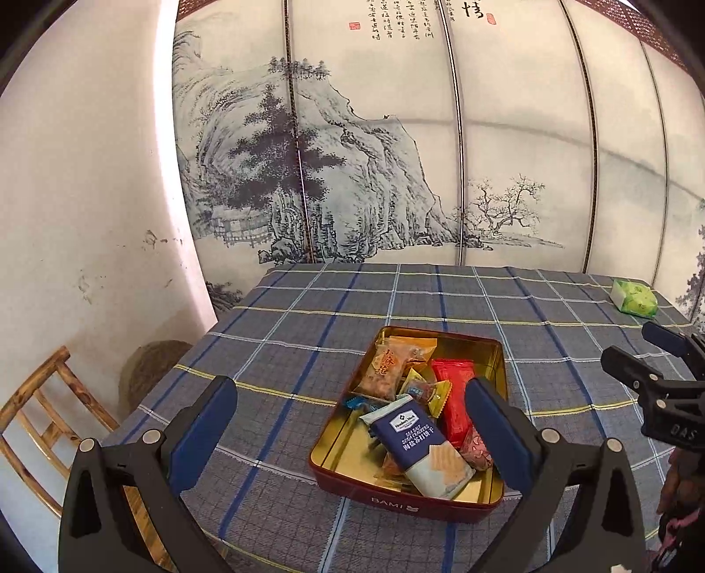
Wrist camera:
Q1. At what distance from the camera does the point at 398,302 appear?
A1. 55.5cm

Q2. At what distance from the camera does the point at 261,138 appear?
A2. 71.9cm

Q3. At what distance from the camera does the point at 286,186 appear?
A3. 79.6cm

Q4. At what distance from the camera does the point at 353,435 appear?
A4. 28.1cm

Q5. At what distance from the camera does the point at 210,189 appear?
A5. 82.2cm

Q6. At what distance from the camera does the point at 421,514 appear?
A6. 18.1cm

